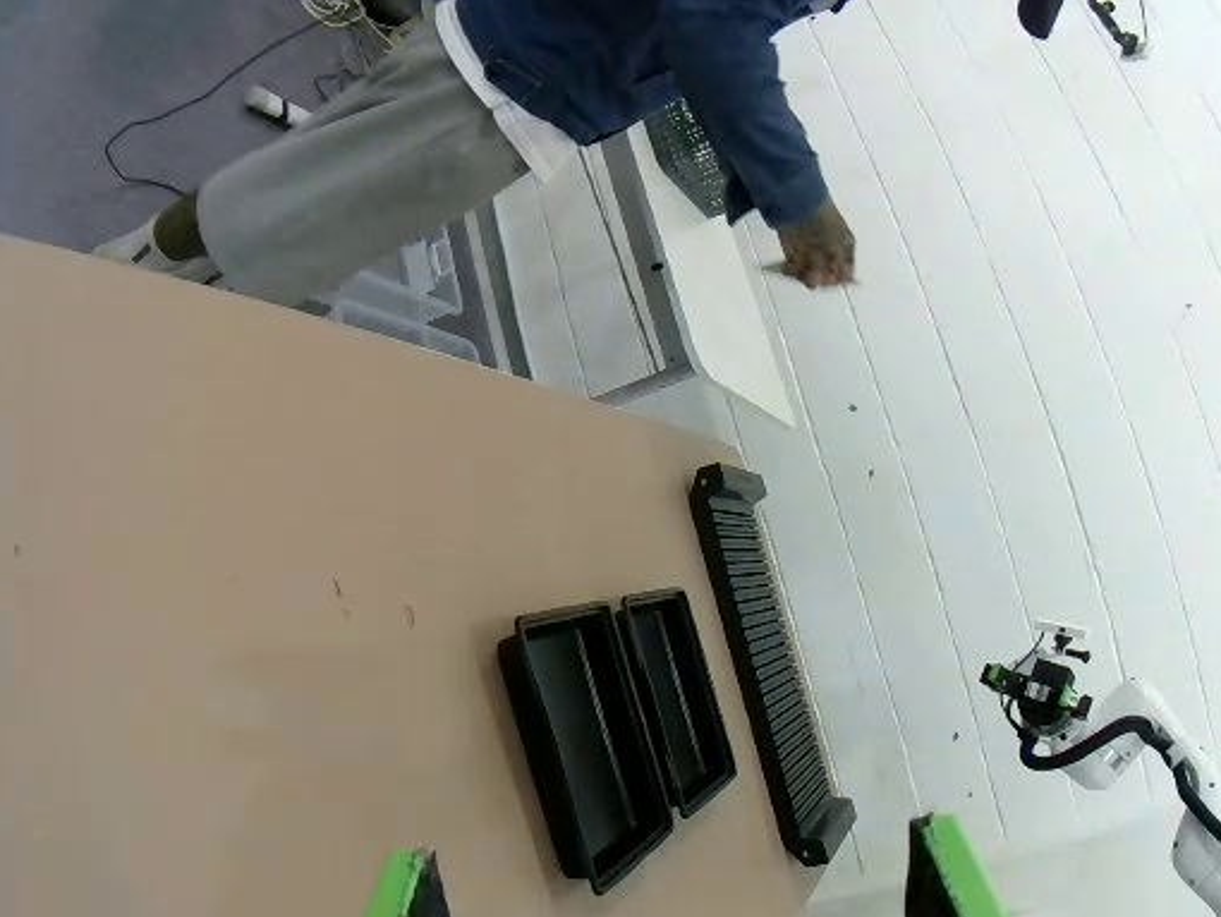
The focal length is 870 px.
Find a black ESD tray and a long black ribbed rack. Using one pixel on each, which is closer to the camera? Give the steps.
Black ESD tray: pixel (563, 662), depth ≈ 63.3 cm
Long black ribbed rack: pixel (817, 817), depth ≈ 104.0 cm
Compare the depths: 63.3 < 104.0
Closer: black ESD tray
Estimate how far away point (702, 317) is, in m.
1.309
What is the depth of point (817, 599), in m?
2.134
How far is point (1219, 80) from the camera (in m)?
1.677
